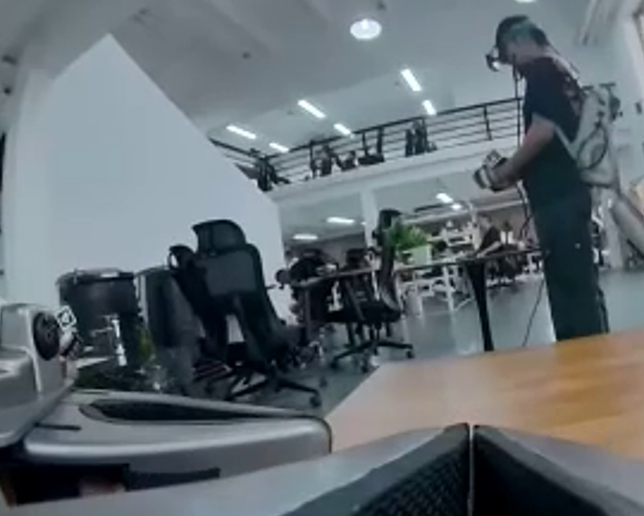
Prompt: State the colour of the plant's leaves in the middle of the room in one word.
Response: Green

Prompt: Can you tell if pixel (583, 340) is closer to the camera than pixel (533, 68)? Yes or no?
Response: Yes.

Prompt: is the point located at (552, 189) more distant from the lens than pixel (218, 273)
Yes or no?
Response: No.

Prompt: Judging from the image, how far is the point located at (552, 189) from pixel (583, 340) in m? No need to be exact.
Response: Roughly 0.6 meters.

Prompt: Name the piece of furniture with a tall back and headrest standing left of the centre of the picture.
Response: It is a black office chair.

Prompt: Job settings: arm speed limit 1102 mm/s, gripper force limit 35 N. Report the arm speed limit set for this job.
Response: The arm speed limit is 1102 mm/s.

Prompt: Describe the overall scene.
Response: This is a large, bright indoor workspace with white walls, office chairs, tables and an upper level behind a railing. Someone wearing a cap, dark clothes and a pale backpack stands on the right, looking down at something held in the hands. A wooden surface and some grey and black equipment fill the foreground.

